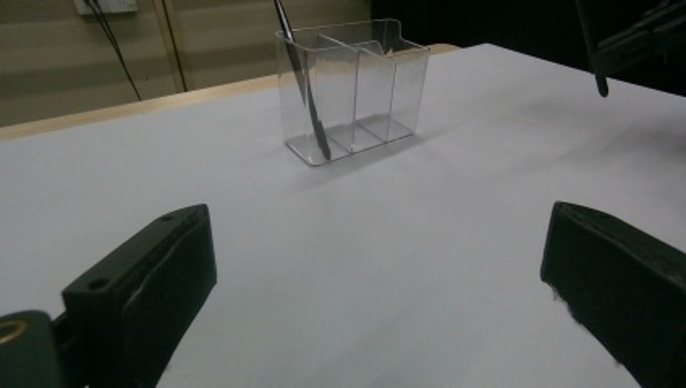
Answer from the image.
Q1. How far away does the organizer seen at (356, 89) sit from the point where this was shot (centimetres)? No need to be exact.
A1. About 28 centimetres from the camera.

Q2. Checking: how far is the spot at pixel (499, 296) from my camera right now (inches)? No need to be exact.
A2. Roughly 8 inches from the viewpoint.

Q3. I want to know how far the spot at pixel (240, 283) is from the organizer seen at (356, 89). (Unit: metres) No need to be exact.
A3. It comes to 0.17 metres.

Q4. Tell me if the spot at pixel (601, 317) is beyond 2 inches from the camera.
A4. Yes

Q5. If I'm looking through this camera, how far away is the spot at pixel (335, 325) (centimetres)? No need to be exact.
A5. Estimated at 19 centimetres.

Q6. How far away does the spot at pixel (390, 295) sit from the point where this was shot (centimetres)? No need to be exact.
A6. Close to 21 centimetres.

